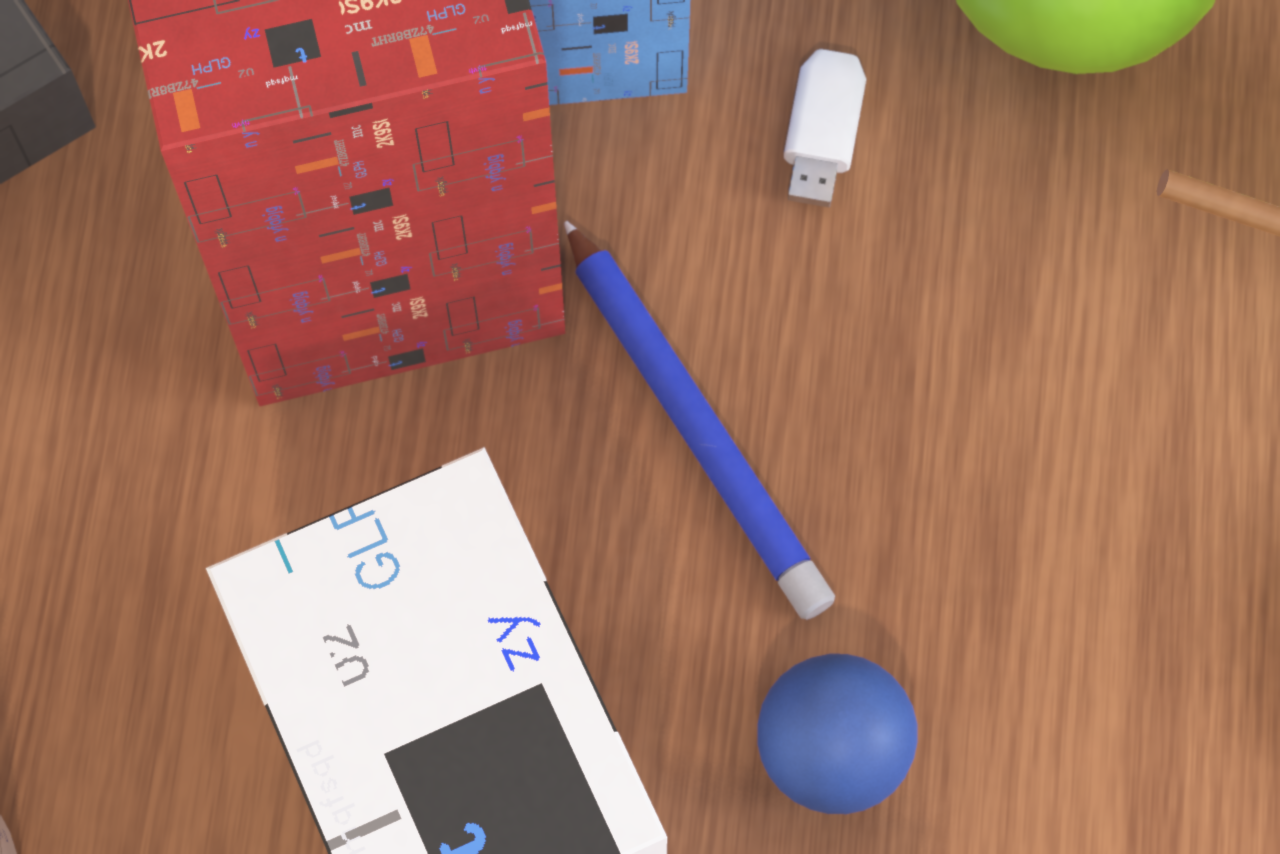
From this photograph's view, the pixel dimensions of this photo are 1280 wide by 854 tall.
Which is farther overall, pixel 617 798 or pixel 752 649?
pixel 752 649

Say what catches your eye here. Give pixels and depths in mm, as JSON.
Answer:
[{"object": "box", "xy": [360, 178], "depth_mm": 640}, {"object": "ball", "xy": [837, 733], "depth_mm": 688}]

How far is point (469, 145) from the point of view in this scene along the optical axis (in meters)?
0.639

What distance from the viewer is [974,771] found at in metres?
0.726

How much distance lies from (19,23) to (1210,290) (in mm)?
335

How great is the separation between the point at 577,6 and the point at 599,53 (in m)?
0.029

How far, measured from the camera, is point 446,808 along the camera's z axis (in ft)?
1.868

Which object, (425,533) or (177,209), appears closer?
(425,533)

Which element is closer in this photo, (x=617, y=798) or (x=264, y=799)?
(x=617, y=798)

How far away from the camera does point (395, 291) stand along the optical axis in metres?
0.707

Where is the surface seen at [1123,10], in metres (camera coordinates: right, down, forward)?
(0.128, -0.110, 0.736)

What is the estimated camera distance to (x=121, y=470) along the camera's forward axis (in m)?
0.753

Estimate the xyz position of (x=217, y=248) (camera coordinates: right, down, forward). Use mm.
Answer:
(-100, -42, 656)

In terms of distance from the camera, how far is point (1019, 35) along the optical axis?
0.752 metres

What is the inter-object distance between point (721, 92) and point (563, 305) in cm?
7.9

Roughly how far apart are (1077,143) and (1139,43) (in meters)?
0.045

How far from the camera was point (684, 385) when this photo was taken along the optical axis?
750 millimetres

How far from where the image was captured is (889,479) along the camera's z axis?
0.752 metres
